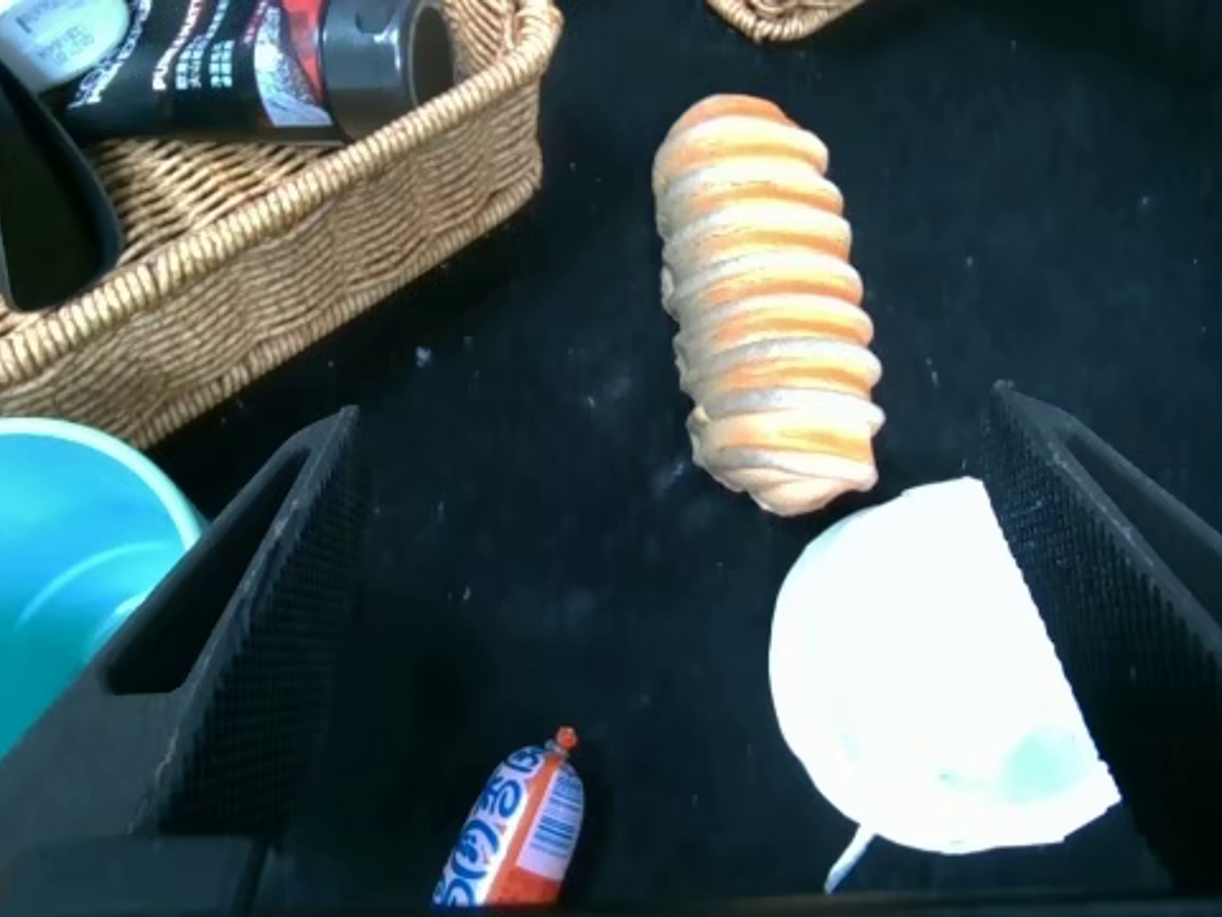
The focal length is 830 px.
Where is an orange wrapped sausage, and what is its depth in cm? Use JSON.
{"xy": [515, 829], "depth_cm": 19.9}
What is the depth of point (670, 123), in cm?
31.3
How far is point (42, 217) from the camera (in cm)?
22.7
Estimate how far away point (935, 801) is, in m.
0.23
